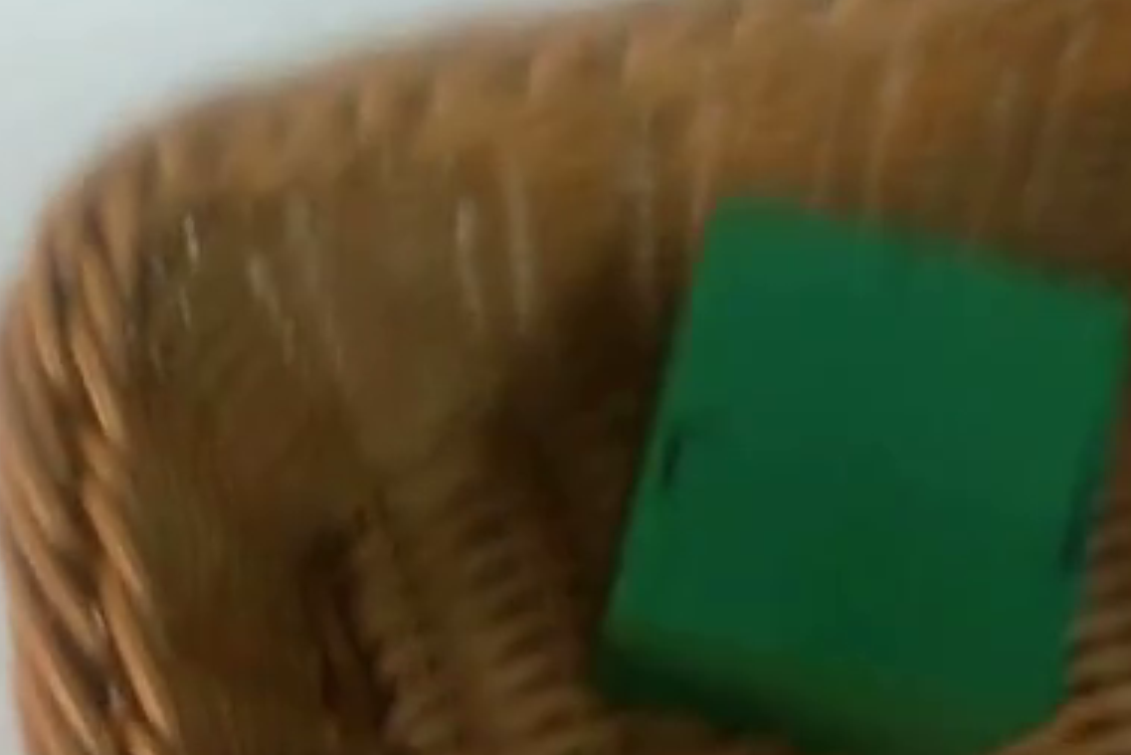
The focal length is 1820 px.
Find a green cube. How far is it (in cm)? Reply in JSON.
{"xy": [848, 577], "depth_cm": 19.8}
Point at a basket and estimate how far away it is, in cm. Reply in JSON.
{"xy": [329, 344], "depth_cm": 23.2}
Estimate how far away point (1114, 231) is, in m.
0.258
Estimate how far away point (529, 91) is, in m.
0.209
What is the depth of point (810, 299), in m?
0.205
